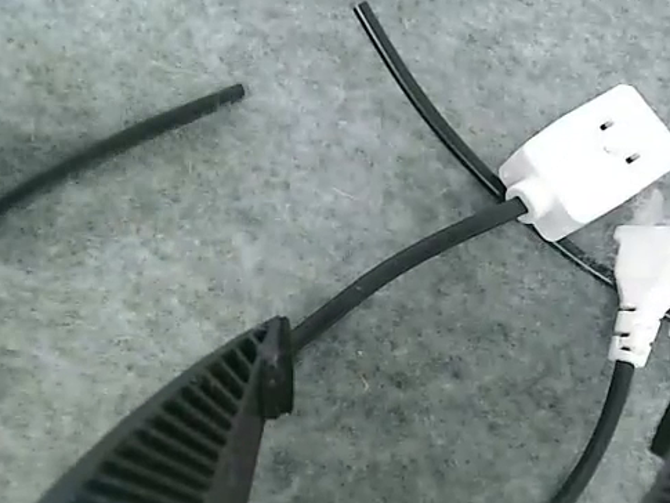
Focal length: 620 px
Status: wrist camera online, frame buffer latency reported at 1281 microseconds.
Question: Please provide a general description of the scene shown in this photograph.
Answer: Several dark cables and white electrical connectors lie on a mottled grey surface. A dark, ribbed object extends into the view from the lower left, and some of the cables continue beyond the edges of the frame.

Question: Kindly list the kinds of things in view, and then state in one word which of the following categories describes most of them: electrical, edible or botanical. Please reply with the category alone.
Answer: Electrical

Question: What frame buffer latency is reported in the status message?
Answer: The reported frame buffer latency is 1281 microseconds.

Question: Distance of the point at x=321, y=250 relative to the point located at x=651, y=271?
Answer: Somewhere around 88 mm.

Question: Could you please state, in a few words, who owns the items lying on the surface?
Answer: The photo cannot tell.

